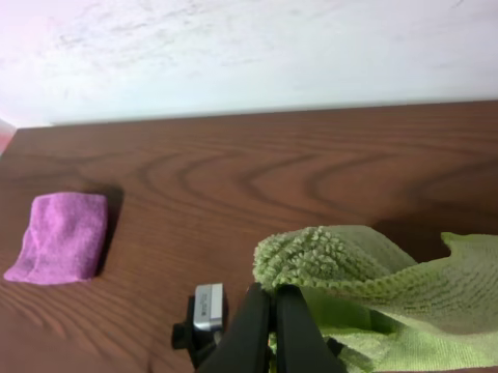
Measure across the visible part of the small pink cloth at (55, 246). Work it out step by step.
Physical span ≈ 12.9 cm
Edge pixels: (51, 284), (62, 193)
Apparent span = √((62 − 51)² + (284 − 193)²) = 92 px
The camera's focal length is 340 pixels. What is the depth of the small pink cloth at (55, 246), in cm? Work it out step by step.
Depth = focal length × physical span ÷ apparent span = 340 × 12.9 ÷ 92 = 47.7 cm
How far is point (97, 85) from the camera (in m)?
0.601
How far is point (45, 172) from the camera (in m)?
0.663
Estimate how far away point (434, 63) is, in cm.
34.7
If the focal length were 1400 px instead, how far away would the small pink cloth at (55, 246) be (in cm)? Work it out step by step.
Depth = focal length × physical span ÷ apparent span = 1400 × 12.9 ÷ 92 = 196.3 cm
